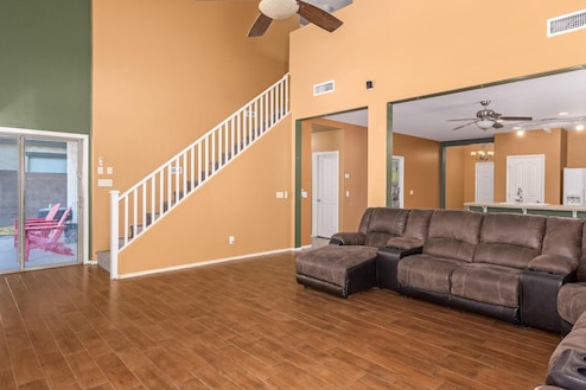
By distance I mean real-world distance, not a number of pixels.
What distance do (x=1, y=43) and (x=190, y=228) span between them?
3928 millimetres

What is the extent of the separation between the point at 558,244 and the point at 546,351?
120cm

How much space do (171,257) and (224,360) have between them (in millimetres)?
3115

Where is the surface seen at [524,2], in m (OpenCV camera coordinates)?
(2.62, -2.17, 3.99)

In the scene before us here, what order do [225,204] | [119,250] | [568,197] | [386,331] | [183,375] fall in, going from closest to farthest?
[183,375] < [386,331] < [119,250] < [225,204] < [568,197]

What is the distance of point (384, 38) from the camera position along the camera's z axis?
5.38 metres

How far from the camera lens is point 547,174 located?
914 cm

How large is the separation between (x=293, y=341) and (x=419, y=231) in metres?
2.44

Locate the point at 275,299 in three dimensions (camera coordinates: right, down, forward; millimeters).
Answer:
(-202, 1218, 4230)

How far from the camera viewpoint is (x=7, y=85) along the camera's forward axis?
5309 millimetres

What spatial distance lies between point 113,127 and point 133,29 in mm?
1803

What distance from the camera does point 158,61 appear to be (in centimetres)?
657

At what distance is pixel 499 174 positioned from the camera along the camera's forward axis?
995 centimetres

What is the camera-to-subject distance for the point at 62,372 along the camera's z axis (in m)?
2.61

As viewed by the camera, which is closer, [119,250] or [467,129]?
[119,250]

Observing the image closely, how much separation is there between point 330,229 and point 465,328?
5542 mm

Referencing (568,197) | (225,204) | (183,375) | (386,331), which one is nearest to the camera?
(183,375)

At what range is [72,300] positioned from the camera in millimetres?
4171

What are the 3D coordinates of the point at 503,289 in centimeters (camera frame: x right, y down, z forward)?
(200, 90, 344)

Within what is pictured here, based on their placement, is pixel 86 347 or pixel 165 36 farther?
pixel 165 36

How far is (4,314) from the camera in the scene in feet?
12.2

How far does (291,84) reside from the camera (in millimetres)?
7134

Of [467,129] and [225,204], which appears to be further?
[467,129]
